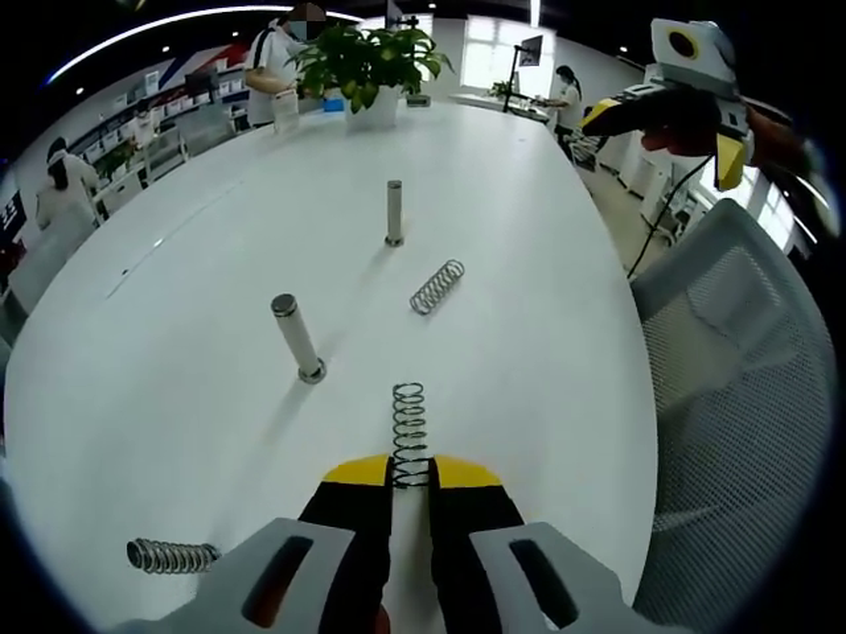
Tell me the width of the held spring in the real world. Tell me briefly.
It measures about 1.7 cm.

